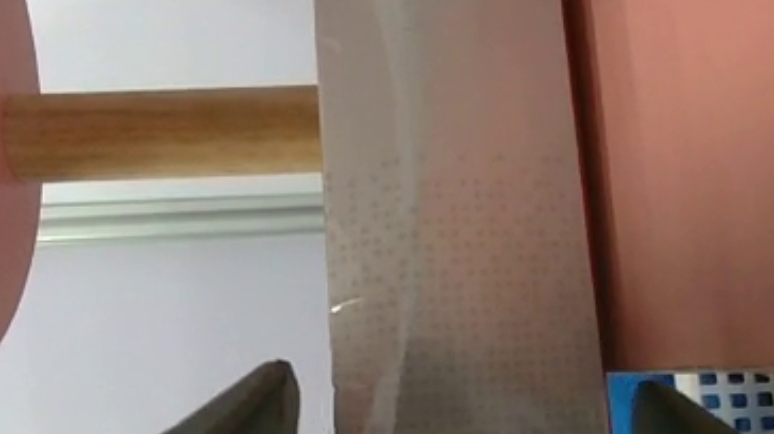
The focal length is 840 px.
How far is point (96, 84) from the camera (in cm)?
49.4
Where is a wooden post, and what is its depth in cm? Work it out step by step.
Pixel: (162, 130)
Endpoints: (160, 92), (163, 177)
Size in pixels = sqrt((163 - 160)^2 + (177 - 92)^2) = 85 px
Real size ≈ 2.8 cm
Depth = focal length * real size / size in pixels = 840 * 2.8 / 85 = 27.7 cm
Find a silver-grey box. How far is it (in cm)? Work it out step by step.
Pixel: (449, 198)
Endpoints: (326, 165), (577, 154)
Size in pixels = sqrt((577 - 326)^2 + (165 - 154)^2) = 251 px
Real size ≈ 3.8 cm
Depth = focal length * real size / size in pixels = 840 * 3.8 / 251 = 12.7 cm
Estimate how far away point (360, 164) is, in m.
0.13
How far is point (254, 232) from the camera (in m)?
0.74
